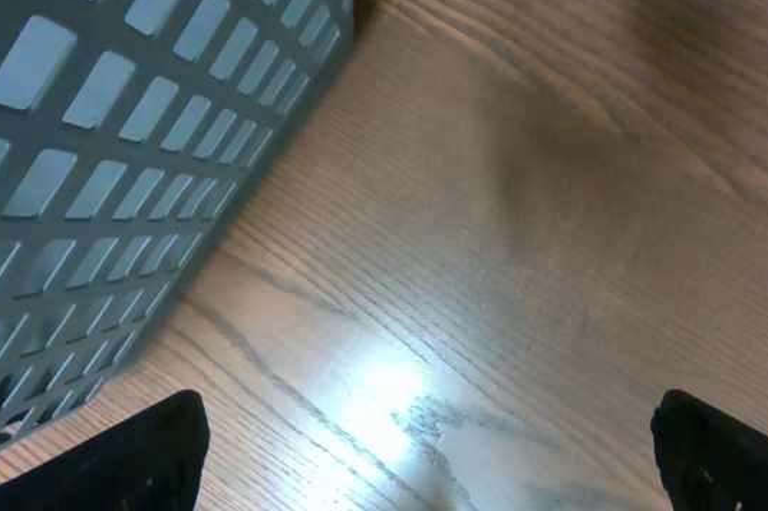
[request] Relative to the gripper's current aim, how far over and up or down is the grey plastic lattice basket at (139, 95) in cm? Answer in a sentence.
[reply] The planar move that aligns the end effector with the grey plastic lattice basket at (139, 95) is 9.9 centimeters to the left and 5.1 centimeters up.
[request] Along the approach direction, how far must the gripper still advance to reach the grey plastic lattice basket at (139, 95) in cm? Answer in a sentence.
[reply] The fingertips would draw even with the grey plastic lattice basket at (139, 95) after a forward move of 9.8 centimeters.
